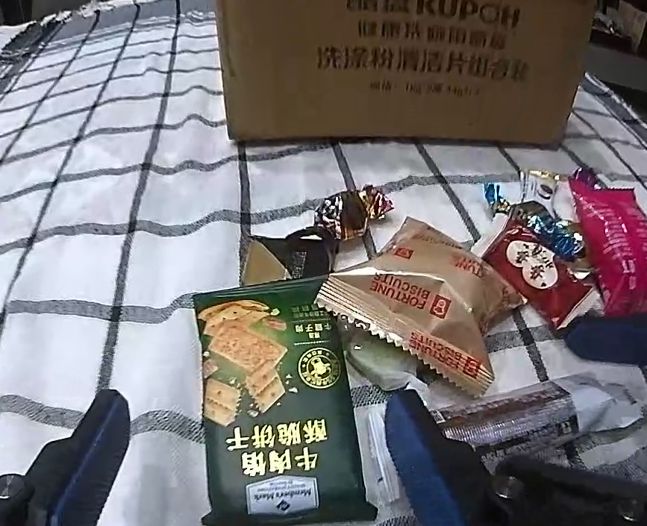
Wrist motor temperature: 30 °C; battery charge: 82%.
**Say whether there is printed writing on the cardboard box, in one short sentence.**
Yes, the box has writing printed on it.

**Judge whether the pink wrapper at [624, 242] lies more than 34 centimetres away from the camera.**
No

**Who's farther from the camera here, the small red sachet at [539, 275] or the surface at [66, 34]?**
surface at [66, 34]

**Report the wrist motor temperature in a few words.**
30 °C

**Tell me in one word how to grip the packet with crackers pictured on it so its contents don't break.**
Gently

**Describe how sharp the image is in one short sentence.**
The image is a little soft and grainy, with some fine print hard to read.

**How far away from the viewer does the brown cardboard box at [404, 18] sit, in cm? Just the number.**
21.8

